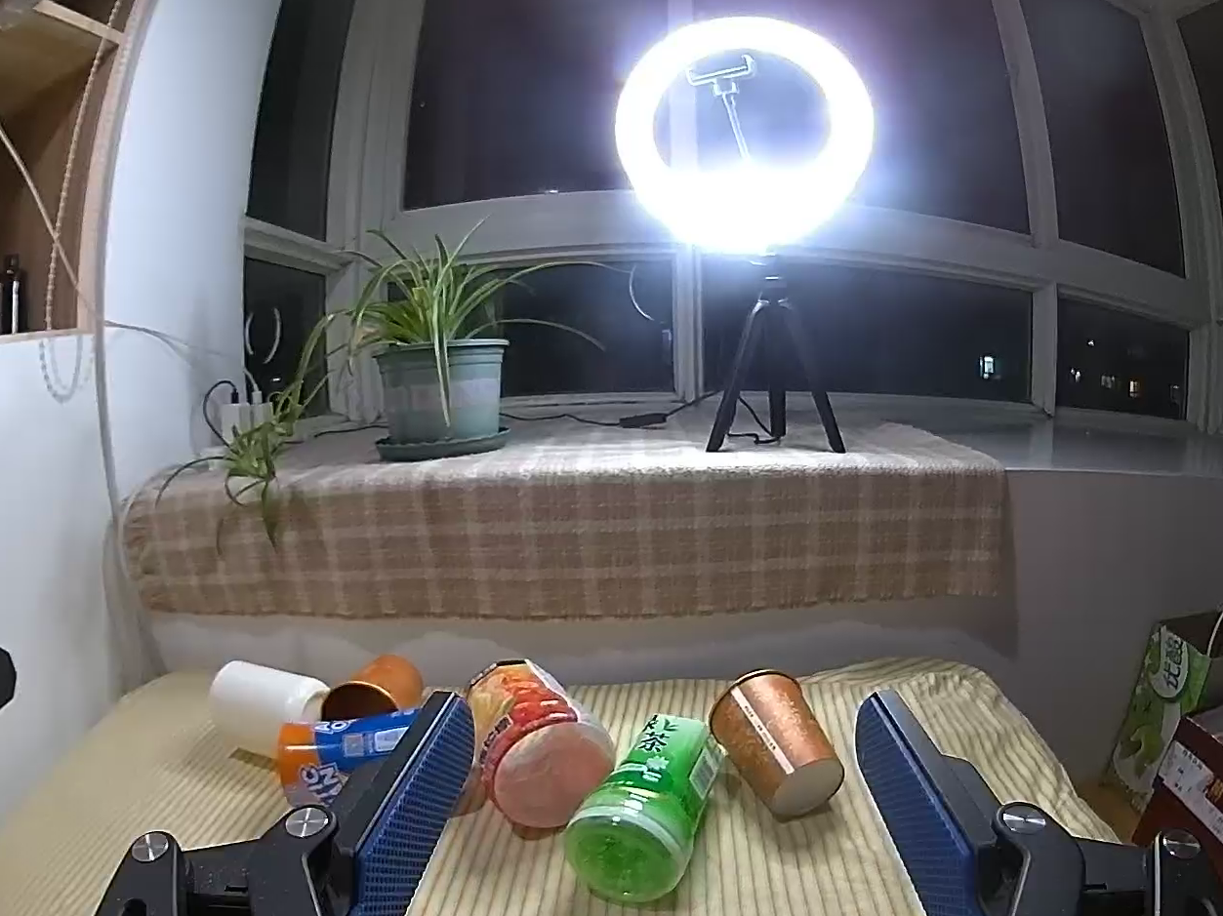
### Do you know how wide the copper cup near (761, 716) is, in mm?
57mm

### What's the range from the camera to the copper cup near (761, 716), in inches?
14.3in

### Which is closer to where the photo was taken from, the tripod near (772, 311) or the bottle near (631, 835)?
the bottle

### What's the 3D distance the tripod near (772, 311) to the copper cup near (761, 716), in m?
0.372m

